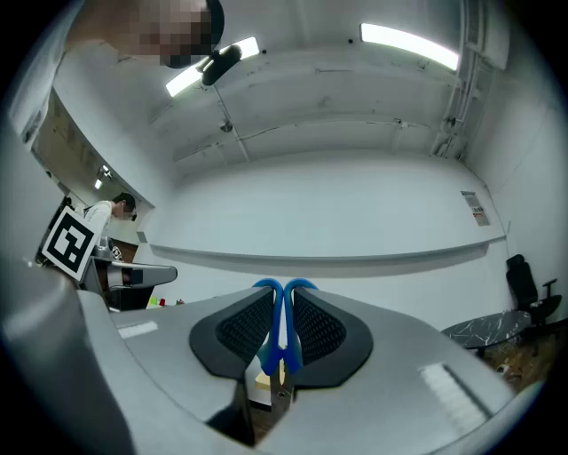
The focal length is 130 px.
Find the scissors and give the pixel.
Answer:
(272,355)

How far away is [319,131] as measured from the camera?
5.208ft

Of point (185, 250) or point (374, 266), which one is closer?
point (374, 266)

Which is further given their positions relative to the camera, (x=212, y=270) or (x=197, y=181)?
(x=197, y=181)

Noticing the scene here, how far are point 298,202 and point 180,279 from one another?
174.4 centimetres

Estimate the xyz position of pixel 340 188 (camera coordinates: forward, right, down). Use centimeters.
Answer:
(137.6, 60.5, -37.2)

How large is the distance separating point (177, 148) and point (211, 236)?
2240 mm

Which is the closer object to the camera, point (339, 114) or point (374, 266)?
point (374, 266)

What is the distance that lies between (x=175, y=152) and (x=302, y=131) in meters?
2.543

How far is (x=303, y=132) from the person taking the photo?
1.642 m

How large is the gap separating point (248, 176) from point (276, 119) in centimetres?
94.2

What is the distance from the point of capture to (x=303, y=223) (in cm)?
125.3

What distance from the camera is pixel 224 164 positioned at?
2.170 metres

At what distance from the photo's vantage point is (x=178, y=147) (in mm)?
2042

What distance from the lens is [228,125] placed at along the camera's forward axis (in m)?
1.398

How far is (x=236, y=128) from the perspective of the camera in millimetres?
1726

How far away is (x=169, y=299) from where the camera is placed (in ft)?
4.114

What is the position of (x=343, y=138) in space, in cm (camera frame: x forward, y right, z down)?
(161.1, 82.9, -118.9)
